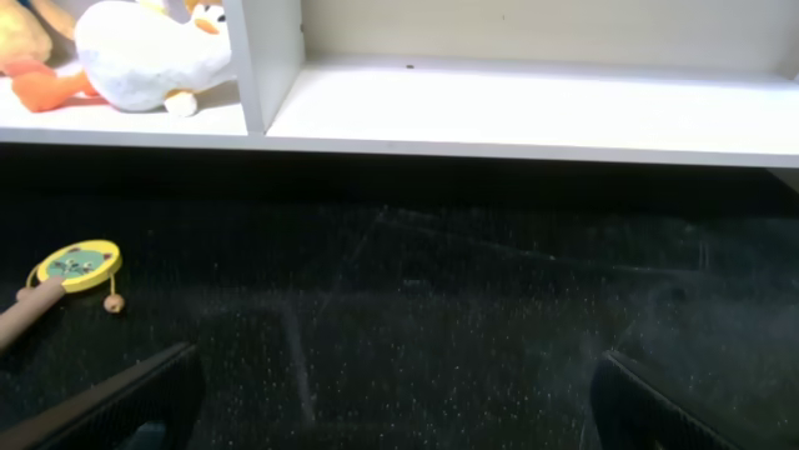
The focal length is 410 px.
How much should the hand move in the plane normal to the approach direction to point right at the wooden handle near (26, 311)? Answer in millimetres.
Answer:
Left by 236 mm, down by 93 mm
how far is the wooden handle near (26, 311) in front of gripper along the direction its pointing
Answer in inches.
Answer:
4.8 in
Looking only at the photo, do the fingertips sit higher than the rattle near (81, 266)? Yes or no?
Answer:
No
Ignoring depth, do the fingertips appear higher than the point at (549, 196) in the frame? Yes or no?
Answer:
No
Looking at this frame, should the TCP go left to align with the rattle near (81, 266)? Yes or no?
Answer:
Yes
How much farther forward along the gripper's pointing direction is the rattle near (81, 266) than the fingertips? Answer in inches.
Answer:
6.5 in
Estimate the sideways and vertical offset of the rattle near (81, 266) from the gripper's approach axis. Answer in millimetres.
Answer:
Left by 230 mm, down by 88 mm
